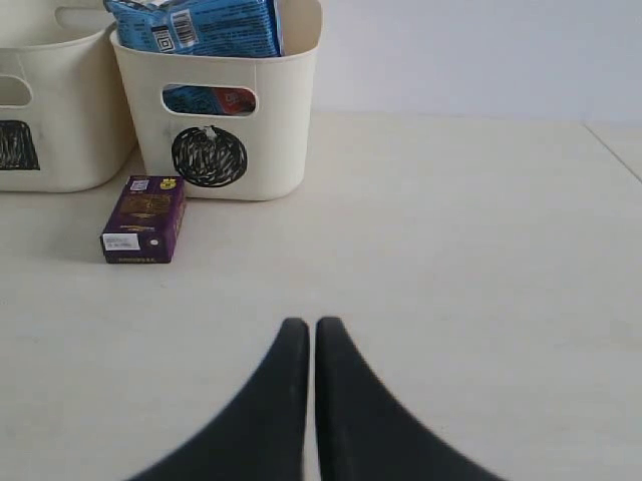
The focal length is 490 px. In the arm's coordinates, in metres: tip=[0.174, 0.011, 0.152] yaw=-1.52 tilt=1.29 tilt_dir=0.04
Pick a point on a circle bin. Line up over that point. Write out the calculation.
Circle bin: at (253, 154)
Going straight down, the gripper lands: below the image
Offset right in the image ≈ -0.051 m
Offset up in the image ≈ 0.311 m
Image right, in the arm's axes = (cos(yaw), sin(yaw)) = (cos(-1.52), sin(-1.52)) = (0.051, -0.999)
Image up, in the arm's axes = (-sin(yaw), cos(yaw)) = (0.999, 0.051)
Move = offset right * image right + offset up * image up = -0.051 * (0.051, -0.999) + 0.311 * (0.999, 0.051) = (0.308, 0.067) m
Target = tip + move = (0.174, 0.011) + (0.308, 0.067) = (0.482, 0.078) m
Distance to move = sqrt(0.308^2 + 0.067^2) = 0.315 m
Already lined up (within 0.02 m)? 0.315 >= 0.02, so no
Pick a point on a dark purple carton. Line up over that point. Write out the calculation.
Dark purple carton: at (141, 230)
Going straight down, the gripper lands: below the image
Offset right in the image ≈ -0.130 m
Offset up in the image ≈ 0.228 m
Image right, in the arm's axes = (cos(yaw), sin(yaw)) = (cos(-1.52), sin(-1.52)) = (0.051, -0.999)
Image up, in the arm's axes = (-sin(yaw), cos(yaw)) = (0.999, 0.051)
Move = offset right * image right + offset up * image up = -0.130 * (0.051, -0.999) + 0.228 * (0.999, 0.051) = (0.221, 0.141) m
Target = tip + move = (0.174, 0.011) + (0.221, 0.141) = (0.395, 0.152) m
Distance to move = sqrt(0.221^2 + 0.141^2) = 0.262 m
Already lined up (within 0.02 m)? 0.262 >= 0.02, so no
